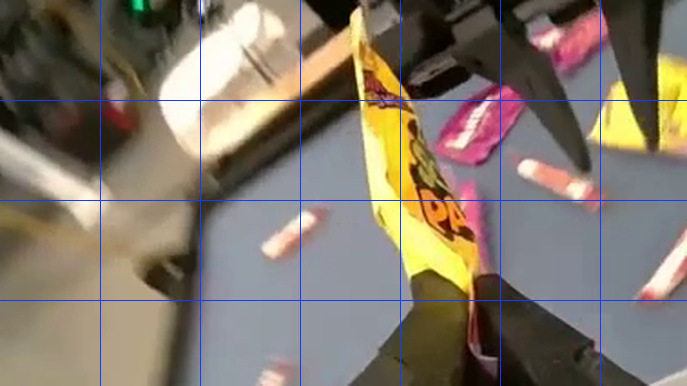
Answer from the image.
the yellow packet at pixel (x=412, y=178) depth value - 11.7 cm.
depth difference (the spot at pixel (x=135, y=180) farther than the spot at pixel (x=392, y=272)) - 332.5 cm.
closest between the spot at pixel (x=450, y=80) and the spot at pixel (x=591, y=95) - The spot at pixel (x=450, y=80).
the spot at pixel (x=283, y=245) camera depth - 58.8 cm.
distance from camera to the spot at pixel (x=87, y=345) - 290.9 cm.
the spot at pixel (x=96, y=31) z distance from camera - 448.8 cm.
